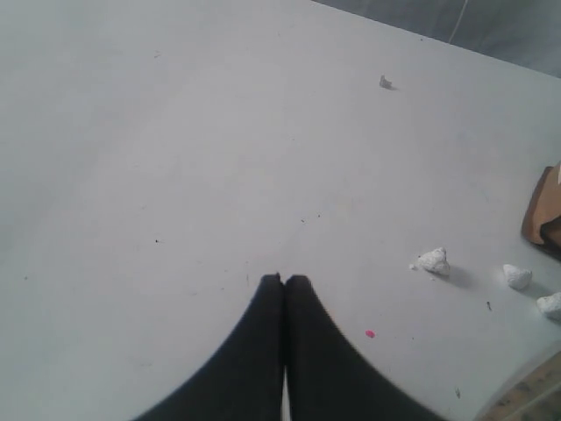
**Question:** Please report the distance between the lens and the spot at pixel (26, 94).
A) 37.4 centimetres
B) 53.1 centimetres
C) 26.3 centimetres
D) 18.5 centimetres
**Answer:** A

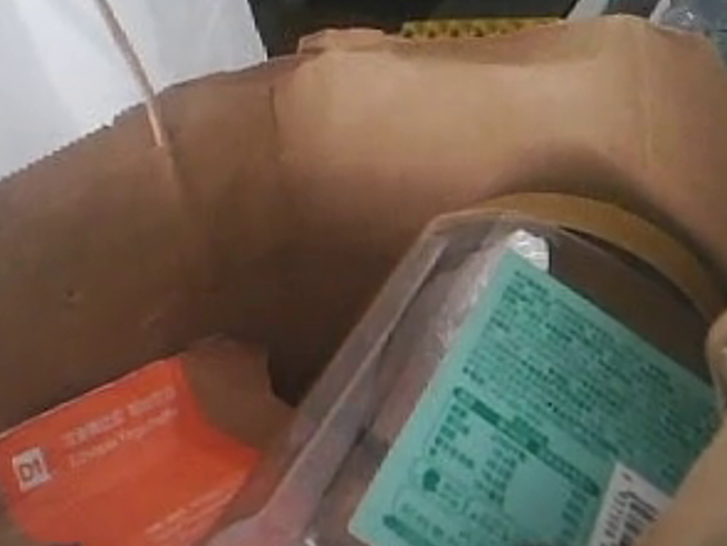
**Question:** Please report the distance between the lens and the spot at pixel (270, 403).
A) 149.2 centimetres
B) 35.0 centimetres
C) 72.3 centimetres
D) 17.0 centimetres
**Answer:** B

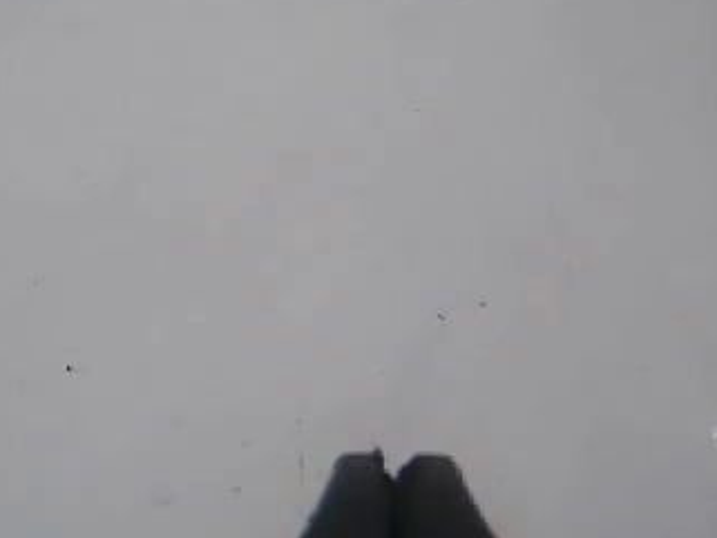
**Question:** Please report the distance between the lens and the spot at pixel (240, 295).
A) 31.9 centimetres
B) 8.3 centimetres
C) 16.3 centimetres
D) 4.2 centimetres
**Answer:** A

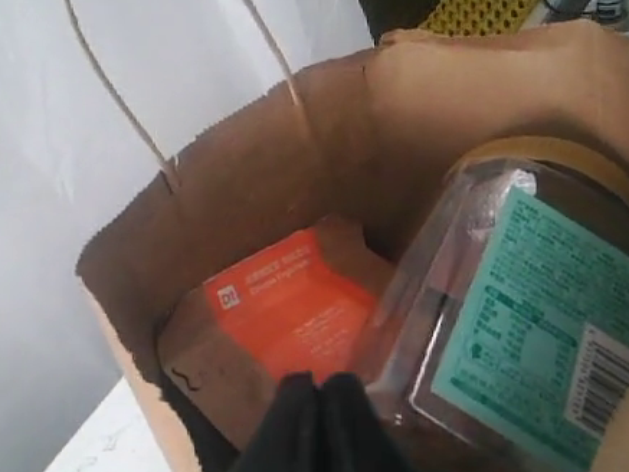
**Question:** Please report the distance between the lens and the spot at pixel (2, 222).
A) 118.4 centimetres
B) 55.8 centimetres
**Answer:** B

